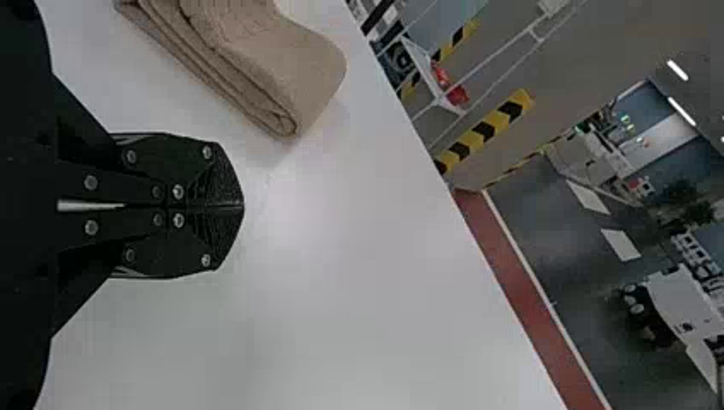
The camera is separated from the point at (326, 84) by 45.1 cm.
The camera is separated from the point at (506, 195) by 356.1 cm.
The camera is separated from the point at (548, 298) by 285.6 cm.
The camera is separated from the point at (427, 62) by 223.5 cm.
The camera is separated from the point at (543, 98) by 207.5 cm.
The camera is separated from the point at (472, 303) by 45.1 cm.
